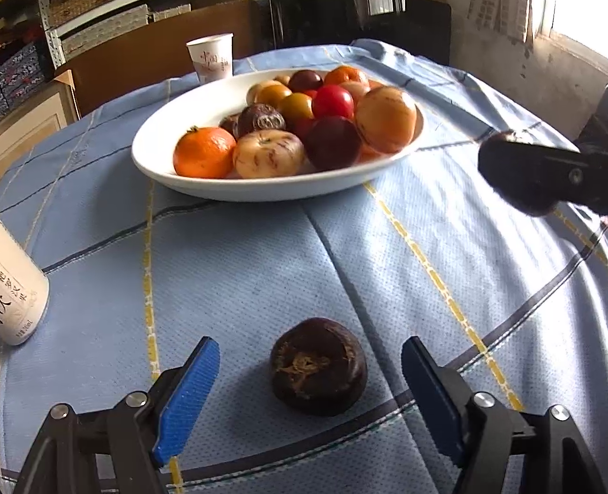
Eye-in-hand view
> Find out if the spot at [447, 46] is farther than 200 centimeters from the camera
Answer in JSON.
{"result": false}
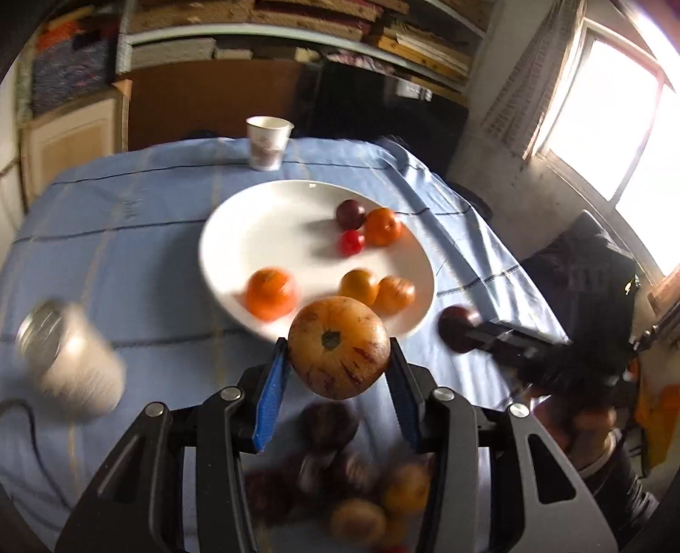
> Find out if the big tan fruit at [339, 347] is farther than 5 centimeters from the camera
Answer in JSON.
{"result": true}
